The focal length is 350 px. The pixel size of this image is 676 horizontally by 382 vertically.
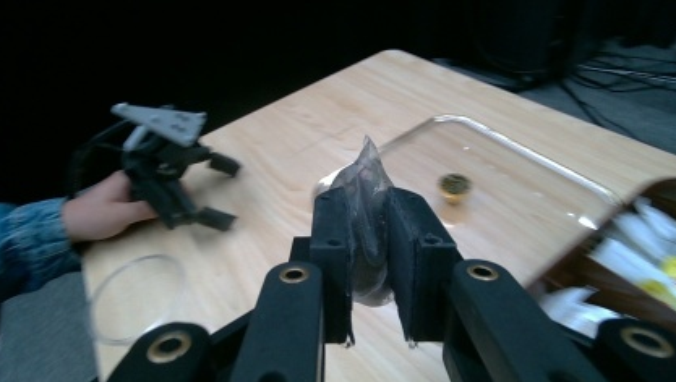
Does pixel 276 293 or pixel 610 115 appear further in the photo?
pixel 610 115

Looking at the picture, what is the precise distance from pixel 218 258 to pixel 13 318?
1286 millimetres

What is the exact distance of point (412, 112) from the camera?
20.51 inches

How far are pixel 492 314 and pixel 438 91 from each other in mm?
540

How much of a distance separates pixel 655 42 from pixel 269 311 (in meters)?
2.306

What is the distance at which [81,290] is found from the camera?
47.77 inches

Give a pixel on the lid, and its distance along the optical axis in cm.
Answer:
(513, 183), 39.4 cm

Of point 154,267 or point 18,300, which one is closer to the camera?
point 154,267

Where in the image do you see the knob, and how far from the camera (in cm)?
[453,185], 36.7 cm

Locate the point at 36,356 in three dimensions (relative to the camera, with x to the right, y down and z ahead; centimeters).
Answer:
(-91.5, 50.5, 106.0)

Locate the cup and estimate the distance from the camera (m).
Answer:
(132, 295), 0.365 m

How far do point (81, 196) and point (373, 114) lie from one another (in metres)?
0.394

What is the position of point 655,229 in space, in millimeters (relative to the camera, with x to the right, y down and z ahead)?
(254, 31, 281)

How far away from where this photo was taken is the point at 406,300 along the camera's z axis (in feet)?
0.266

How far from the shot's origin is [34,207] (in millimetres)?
383

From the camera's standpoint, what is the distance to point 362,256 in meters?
0.096

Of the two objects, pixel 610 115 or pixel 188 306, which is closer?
pixel 188 306

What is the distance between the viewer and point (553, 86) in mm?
1573

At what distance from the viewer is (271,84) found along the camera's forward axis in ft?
4.288

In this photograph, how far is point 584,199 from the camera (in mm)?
365
